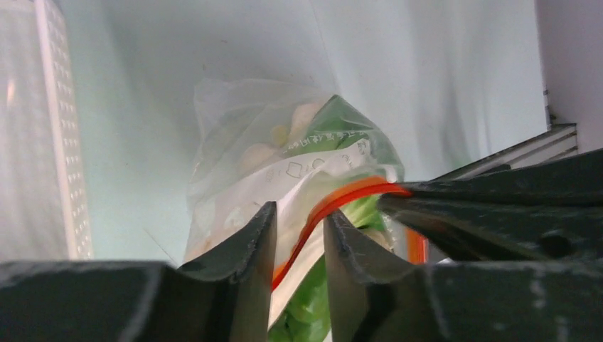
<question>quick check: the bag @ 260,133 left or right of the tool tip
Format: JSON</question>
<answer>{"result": "left"}</answer>
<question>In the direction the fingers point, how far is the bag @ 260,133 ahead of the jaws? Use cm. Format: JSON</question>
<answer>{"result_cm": 18.4}</answer>
